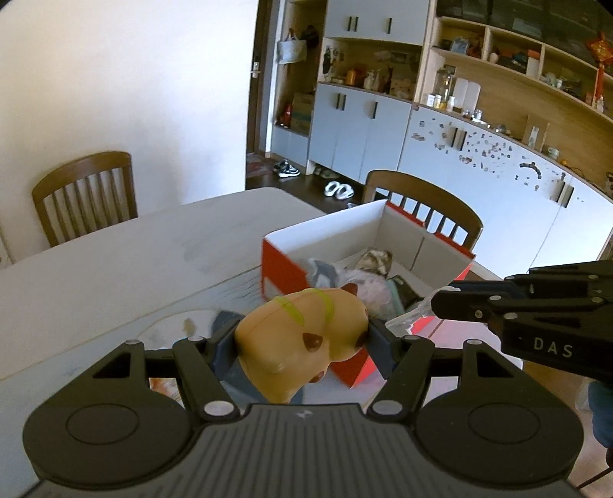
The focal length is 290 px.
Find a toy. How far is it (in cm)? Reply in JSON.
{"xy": [288, 341], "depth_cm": 11.7}
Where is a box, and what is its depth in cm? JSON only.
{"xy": [428, 260], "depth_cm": 49.4}
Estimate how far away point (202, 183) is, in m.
1.33
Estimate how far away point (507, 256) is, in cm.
162.2
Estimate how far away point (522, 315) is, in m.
0.10
